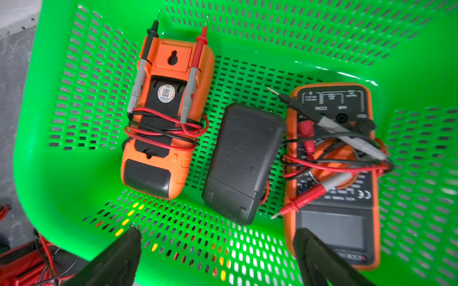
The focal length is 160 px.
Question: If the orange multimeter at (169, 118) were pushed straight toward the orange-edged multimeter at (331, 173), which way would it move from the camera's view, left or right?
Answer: right

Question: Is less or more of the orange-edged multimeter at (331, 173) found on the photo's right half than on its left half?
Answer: more

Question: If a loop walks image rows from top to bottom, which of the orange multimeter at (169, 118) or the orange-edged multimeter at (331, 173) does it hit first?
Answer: the orange multimeter

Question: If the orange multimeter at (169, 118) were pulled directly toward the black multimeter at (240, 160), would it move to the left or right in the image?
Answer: right

